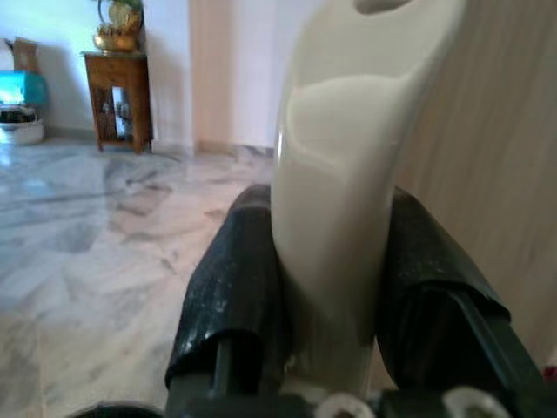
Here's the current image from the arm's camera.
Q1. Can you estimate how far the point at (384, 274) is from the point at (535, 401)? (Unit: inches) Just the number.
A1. 2.3

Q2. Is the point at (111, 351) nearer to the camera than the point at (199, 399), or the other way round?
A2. point at (199, 399)

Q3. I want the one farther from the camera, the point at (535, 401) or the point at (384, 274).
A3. point at (535, 401)

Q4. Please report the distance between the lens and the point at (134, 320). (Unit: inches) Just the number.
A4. 41.0

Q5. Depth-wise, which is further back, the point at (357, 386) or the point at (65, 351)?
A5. point at (65, 351)

